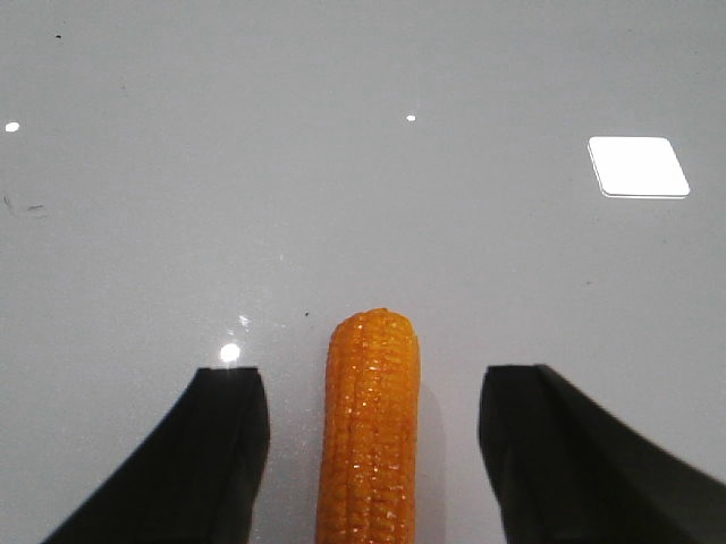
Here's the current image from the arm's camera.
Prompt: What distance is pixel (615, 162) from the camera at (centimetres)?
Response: 39.5 centimetres.

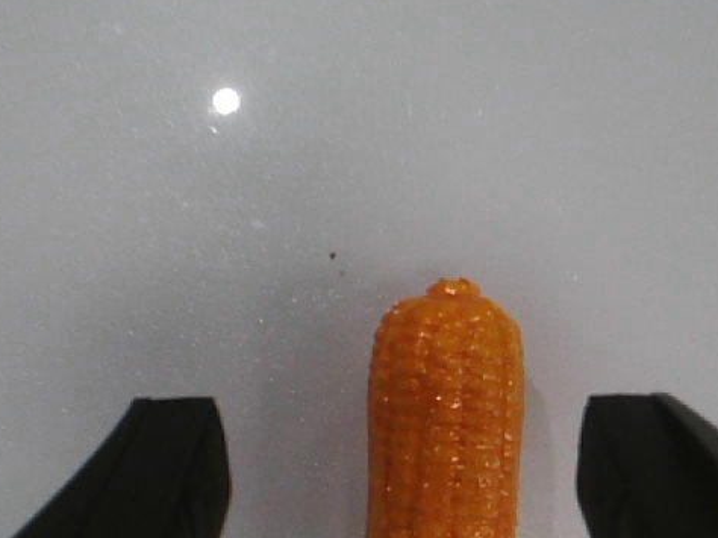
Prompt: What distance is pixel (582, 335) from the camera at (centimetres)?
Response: 24.3 centimetres.

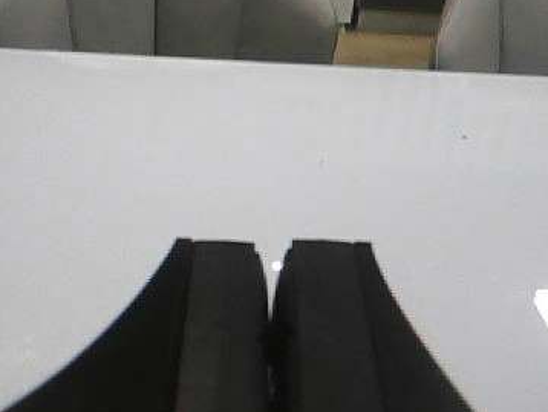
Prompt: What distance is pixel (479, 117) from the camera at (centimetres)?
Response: 78.6 centimetres.

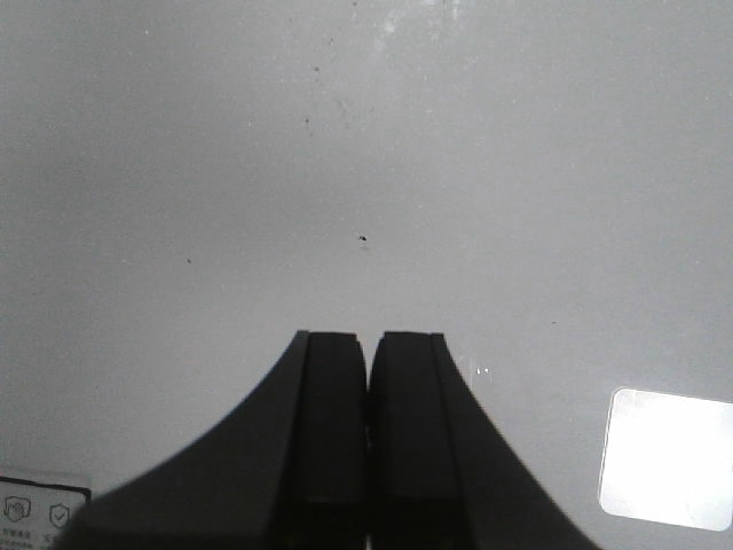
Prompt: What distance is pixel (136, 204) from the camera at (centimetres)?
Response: 23.8 centimetres.

